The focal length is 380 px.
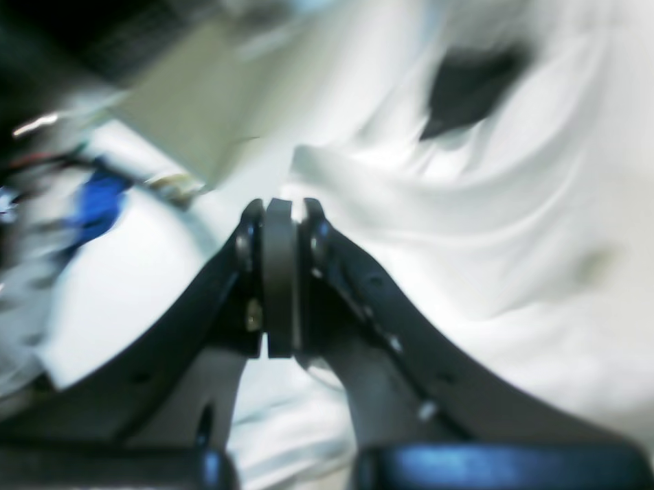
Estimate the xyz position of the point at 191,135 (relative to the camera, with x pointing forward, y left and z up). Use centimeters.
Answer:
(51.2, 18.7, 15.1)

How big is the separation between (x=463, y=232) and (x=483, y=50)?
212 mm

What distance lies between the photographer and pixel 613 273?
0.234 m

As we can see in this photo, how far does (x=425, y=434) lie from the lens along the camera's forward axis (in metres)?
0.054

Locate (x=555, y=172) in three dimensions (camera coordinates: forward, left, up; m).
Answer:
(0.284, -0.169, 0.054)

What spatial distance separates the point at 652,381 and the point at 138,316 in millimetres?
501

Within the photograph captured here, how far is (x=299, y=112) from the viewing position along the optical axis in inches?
20.17

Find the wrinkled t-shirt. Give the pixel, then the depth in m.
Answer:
(494, 237), 0.286 m

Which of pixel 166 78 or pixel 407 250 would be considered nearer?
pixel 407 250

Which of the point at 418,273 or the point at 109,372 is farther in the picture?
the point at 418,273

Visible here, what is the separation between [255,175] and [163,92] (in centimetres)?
15.6

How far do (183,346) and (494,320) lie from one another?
0.239m

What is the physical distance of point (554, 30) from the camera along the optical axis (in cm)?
34.8

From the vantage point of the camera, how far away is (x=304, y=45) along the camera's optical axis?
23.70 inches

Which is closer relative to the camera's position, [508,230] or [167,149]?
[508,230]

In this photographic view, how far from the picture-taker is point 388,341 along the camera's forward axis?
0.212 ft

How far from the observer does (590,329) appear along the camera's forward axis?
226mm

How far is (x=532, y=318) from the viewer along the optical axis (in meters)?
0.245
